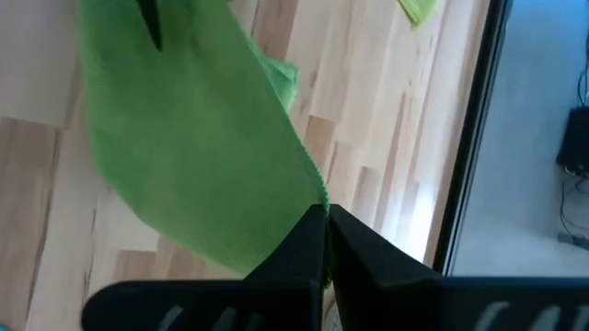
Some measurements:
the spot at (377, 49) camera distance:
393 mm
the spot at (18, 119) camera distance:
237 mm
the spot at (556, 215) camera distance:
2471 mm
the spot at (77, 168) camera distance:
257 mm
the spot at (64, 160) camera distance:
253 mm
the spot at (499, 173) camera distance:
2091 mm
